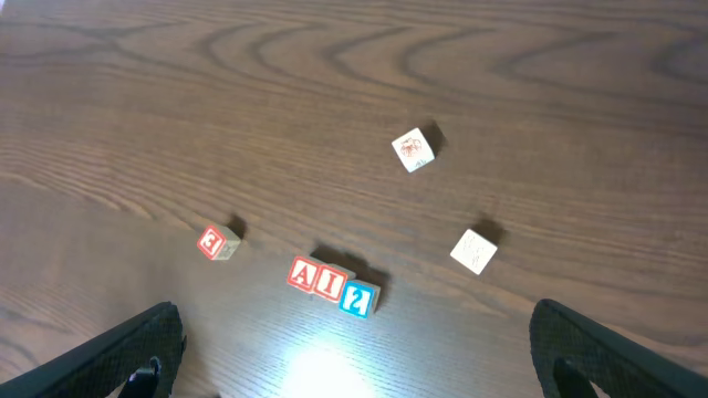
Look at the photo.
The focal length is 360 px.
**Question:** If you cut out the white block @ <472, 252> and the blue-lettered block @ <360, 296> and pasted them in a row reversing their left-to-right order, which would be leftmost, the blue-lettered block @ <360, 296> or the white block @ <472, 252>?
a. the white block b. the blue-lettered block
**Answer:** a.

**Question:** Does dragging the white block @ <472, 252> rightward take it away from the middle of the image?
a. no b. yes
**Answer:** b.

